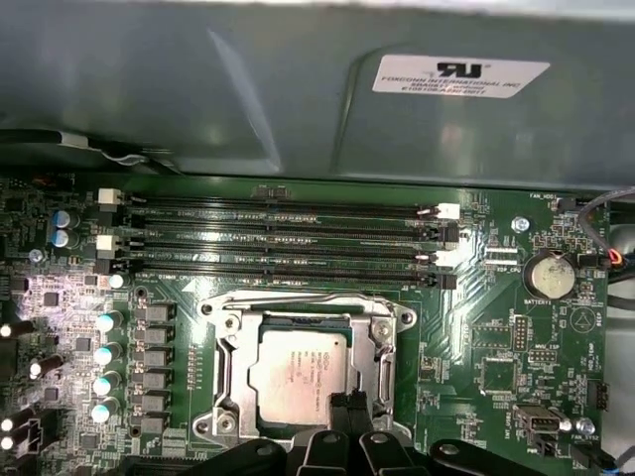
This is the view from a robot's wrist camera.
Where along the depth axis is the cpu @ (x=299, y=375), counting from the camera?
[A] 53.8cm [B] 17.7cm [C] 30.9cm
[B]

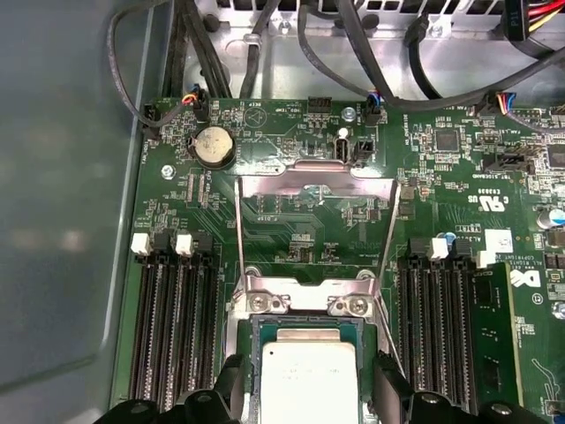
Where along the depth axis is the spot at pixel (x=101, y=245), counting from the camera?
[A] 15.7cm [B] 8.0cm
[A]

